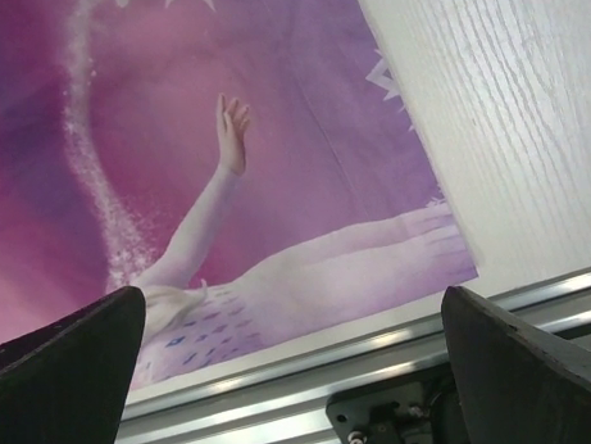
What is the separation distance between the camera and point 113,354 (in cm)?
12.5

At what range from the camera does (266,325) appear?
34.3 centimetres

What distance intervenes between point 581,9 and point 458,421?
0.232 m

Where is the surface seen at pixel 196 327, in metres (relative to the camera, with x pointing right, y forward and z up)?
(-0.069, 0.352, -0.074)

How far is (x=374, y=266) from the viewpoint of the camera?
31.3cm

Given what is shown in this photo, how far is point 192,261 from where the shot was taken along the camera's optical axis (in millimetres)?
332

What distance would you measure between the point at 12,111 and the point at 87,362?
0.255m

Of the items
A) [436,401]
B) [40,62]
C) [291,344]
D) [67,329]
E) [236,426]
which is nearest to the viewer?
[67,329]

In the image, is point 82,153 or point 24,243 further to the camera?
point 24,243

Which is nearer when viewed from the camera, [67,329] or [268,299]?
[67,329]

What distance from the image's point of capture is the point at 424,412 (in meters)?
0.342

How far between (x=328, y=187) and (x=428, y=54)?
0.091 metres

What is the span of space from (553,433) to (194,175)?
10.05 inches

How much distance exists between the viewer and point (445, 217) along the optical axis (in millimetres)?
296

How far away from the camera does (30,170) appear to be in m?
0.319

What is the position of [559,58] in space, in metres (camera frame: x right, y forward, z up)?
(0.136, 0.255, 0.084)

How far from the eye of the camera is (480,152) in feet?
0.915

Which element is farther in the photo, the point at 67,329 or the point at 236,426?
the point at 236,426

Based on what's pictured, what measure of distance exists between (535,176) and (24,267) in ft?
1.102

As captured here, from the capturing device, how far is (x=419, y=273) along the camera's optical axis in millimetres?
311

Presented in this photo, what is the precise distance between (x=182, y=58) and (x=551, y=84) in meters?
0.199

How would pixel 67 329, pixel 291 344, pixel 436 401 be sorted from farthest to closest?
1. pixel 291 344
2. pixel 436 401
3. pixel 67 329

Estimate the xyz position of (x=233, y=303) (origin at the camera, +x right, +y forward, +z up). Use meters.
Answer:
(-0.041, 0.340, -0.055)
